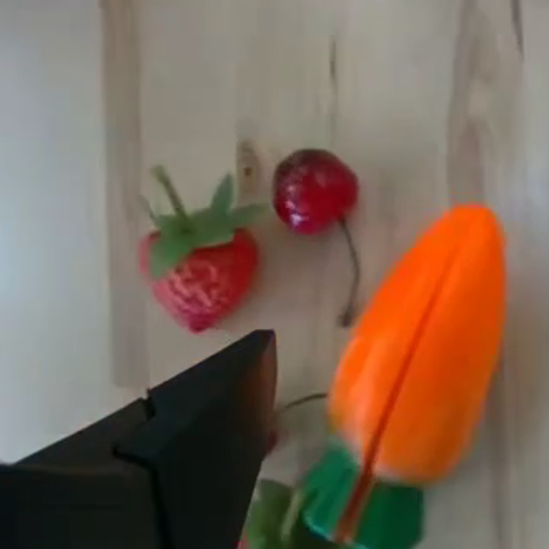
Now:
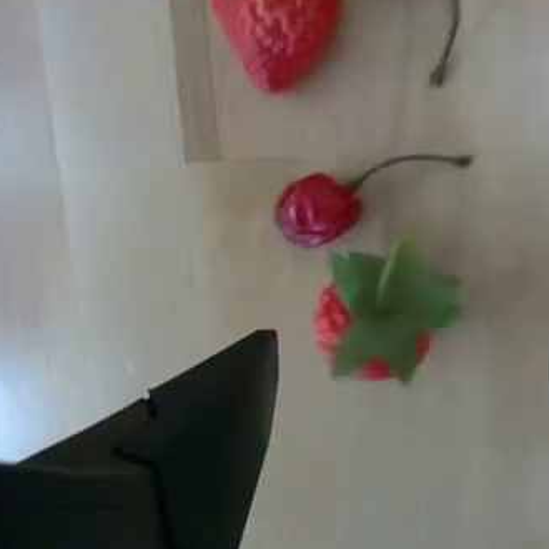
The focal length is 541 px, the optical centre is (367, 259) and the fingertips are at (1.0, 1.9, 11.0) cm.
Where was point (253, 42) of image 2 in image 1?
[175, 306]
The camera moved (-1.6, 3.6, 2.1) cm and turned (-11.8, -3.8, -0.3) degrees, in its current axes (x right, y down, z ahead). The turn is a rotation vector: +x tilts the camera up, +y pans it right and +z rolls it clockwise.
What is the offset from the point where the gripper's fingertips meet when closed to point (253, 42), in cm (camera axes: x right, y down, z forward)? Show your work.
Match in image 1: (175, 306)
Lens distortion: small
With the camera's turn undone = (175, 306) rotated by (11.8, 3.8, 0.3) degrees = (214, 193)
Disparity in y = 193 − 42 = 151 px
Pixels from centre = 193 − 259 = -66 px
Depth = (focal length × move down − pixels from centre × move ahead) ÷ disparity = (541 × 3.6 − (-66) × 2.1) ÷ 151 = (1947.6 − (-138.6)) ÷ 151 = 2086.2 ÷ 151 = 13.8 cm
Right of the camera = (x − centre x) × depth ÷ focal length = (253 − 367) × 13.8 ÷ 541 = -2.9 cm
Down from the camera = (y − centre y) × depth ÷ focal length = (42 − 259) × 13.8 ÷ 541 = -5.5 cm
Offset = (right, down, depth) − fingertips = (-2.9, -5.5, 13.8) − (1.0, 1.9, 11.0) = (-3.9, -7.4, 2.8) cm
Between the fingers? no
